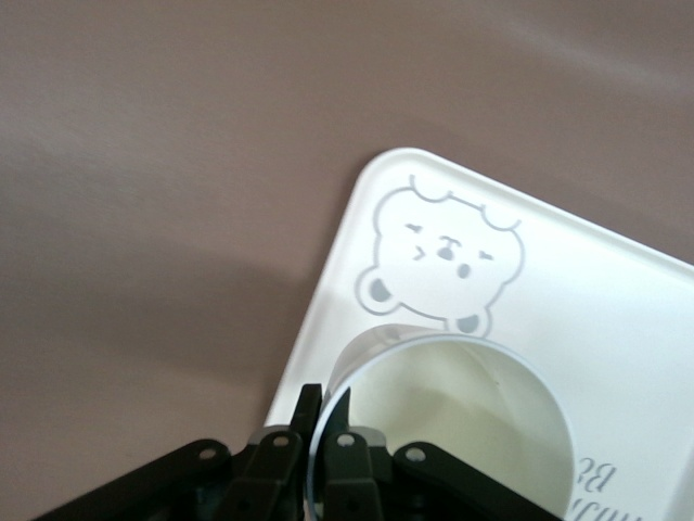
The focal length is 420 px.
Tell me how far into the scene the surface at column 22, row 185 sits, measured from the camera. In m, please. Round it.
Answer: approximately 0.24 m
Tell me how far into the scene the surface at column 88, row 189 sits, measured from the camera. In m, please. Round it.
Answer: approximately 0.24 m
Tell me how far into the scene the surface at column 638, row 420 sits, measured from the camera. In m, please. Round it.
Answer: approximately 0.29 m
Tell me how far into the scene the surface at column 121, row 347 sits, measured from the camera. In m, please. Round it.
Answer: approximately 0.25 m
